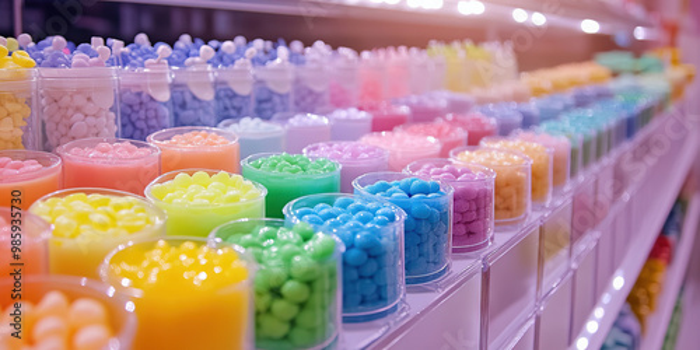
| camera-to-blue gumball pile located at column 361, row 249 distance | 658 millimeters |
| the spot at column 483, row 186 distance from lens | 837 millimeters |
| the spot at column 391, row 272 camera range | 683 millimeters |
